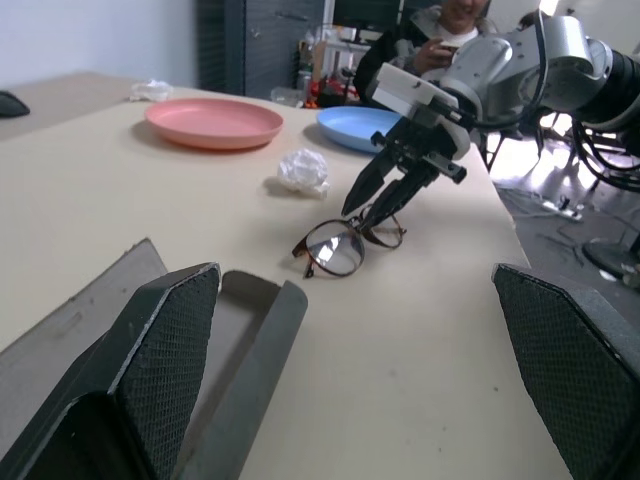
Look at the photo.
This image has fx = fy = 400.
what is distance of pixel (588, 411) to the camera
roughly 6.6 centimetres
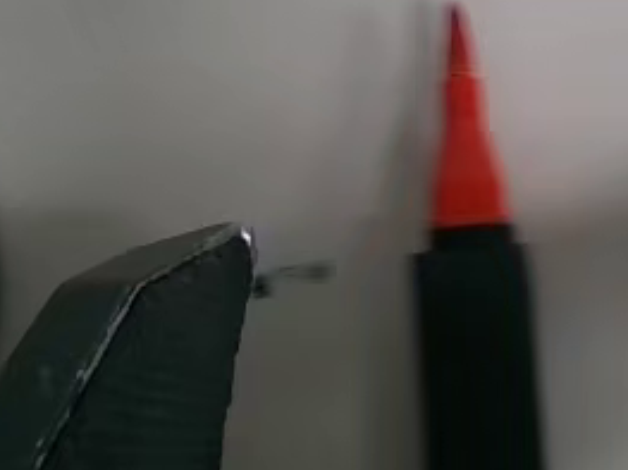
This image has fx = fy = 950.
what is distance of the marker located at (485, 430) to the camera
roughly 10.8 centimetres
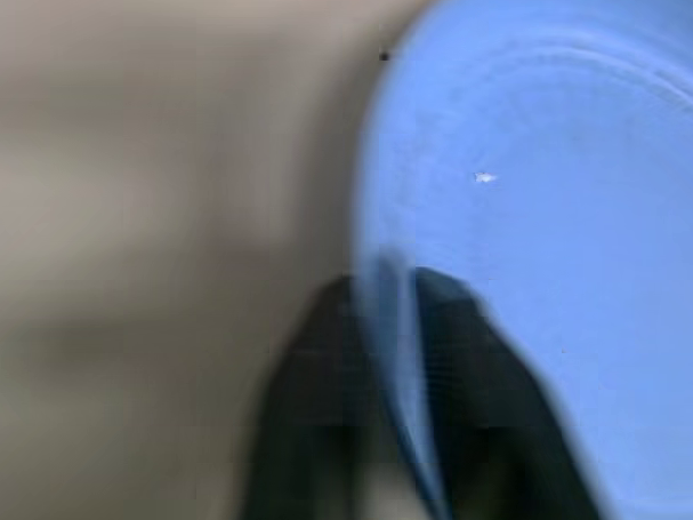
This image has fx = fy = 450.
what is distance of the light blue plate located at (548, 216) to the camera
roughly 13.3 centimetres
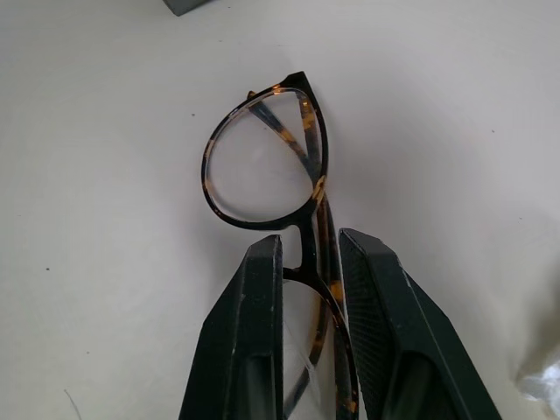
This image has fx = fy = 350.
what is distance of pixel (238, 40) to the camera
roughly 15.8 centimetres
